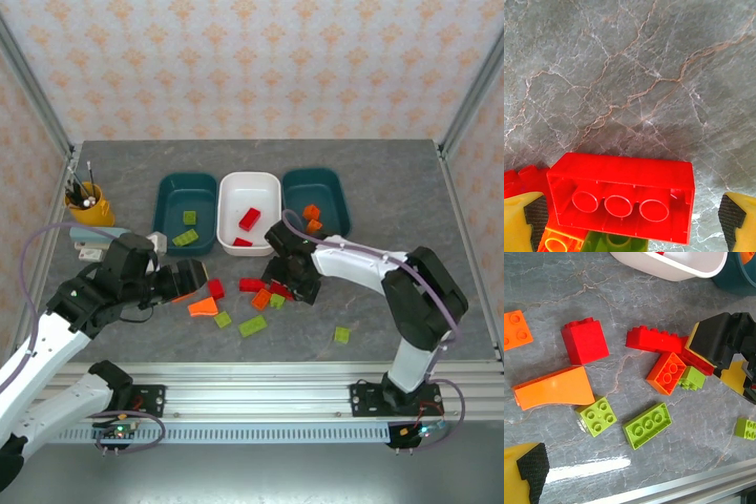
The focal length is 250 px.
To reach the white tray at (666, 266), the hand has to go right.
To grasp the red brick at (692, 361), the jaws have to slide right.
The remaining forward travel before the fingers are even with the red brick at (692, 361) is 242 millimetres.
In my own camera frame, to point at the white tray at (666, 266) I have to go up.
